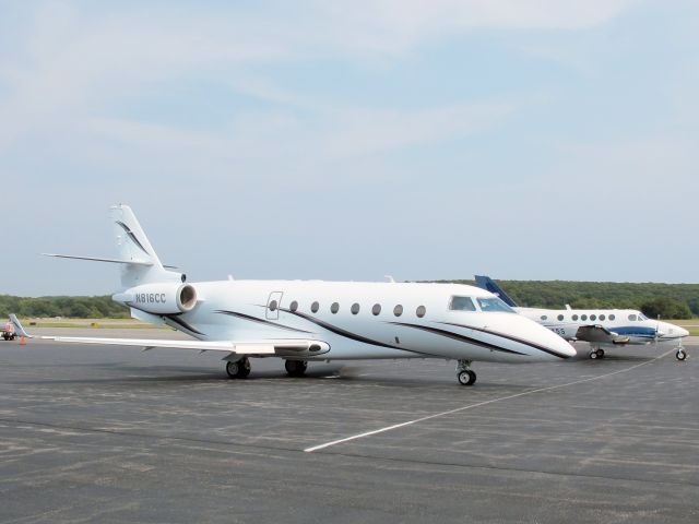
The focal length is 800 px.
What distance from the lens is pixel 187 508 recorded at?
288 inches

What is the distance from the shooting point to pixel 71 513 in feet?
23.4

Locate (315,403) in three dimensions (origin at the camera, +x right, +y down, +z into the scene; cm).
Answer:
(-69, 285, 1614)

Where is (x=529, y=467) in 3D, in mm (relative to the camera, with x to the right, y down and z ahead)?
(2094, 2399, 9344)

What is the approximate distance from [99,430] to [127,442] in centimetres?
135

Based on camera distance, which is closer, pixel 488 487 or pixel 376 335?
pixel 488 487

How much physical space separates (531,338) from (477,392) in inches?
70.3

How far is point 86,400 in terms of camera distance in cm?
1653

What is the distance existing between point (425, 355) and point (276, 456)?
11.1 metres

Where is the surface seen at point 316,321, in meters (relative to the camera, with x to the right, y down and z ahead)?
(-0.93, 1.67, 22.50)

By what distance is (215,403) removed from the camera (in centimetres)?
1609

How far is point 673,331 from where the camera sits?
118ft

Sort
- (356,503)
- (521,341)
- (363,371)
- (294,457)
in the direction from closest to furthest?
(356,503) < (294,457) < (521,341) < (363,371)

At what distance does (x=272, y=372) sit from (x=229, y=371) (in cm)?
304

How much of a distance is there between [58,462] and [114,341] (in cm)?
1078

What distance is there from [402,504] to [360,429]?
4852mm

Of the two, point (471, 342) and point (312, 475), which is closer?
point (312, 475)

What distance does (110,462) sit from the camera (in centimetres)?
953

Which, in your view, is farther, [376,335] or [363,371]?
[363,371]

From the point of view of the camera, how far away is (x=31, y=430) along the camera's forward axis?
1207 centimetres

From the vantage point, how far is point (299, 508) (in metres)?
7.32

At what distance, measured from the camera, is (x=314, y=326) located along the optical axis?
22531 mm

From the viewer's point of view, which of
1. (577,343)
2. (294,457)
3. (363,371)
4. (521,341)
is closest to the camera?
(294,457)
